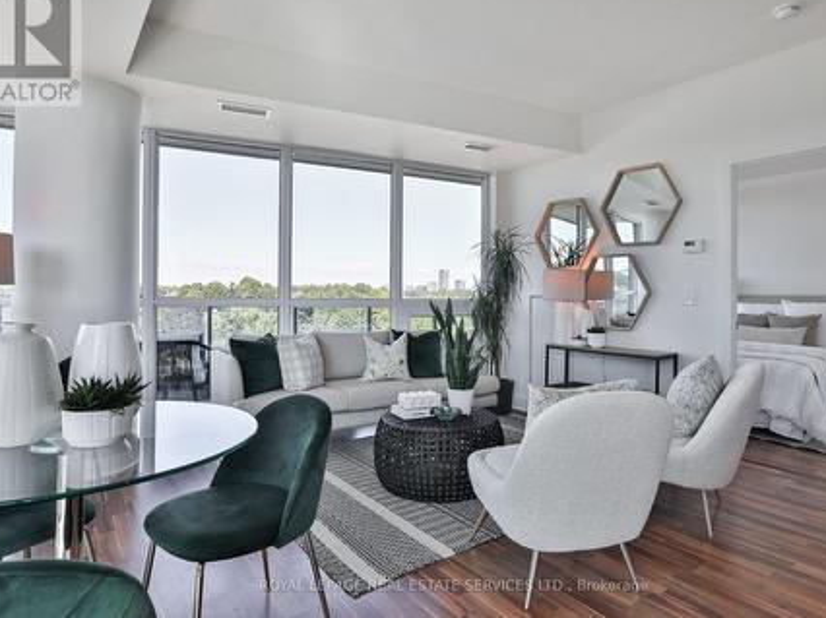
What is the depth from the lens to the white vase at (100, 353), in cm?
162.0
